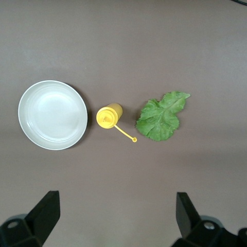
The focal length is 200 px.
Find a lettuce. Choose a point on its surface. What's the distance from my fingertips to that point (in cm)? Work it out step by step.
Where the fingertips would meet: pixel (120, 196), depth ~ 16.4 cm
Lettuce: pixel (161, 116), depth ~ 56.7 cm
Ahead = object depth - fingertip depth = 56.7 - 16.4 = 40.3 cm
Right of the fingertips ~ 9.1 cm
Down from the fingertips ~ -8.2 cm
Distance = sqrt(ahead**2 + right**2 + down**2) = sqrt(40.3**2 + 9.1**2 + (-8.2)**2) = 42.1 cm
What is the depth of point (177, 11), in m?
0.520
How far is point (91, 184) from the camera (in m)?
0.621
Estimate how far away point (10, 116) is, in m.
0.590
